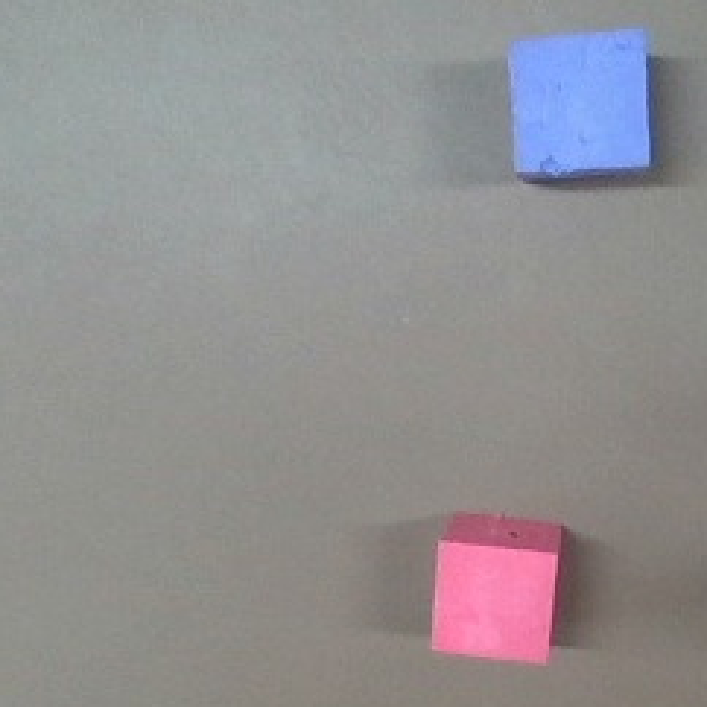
(1) Quick check: width of the block at <582, 86>? Round it.
Solution: ~6 centimeters
(2) Estimate how far from the lens the block at <582, 86> is. Round it.
Solution: ~50 centimeters
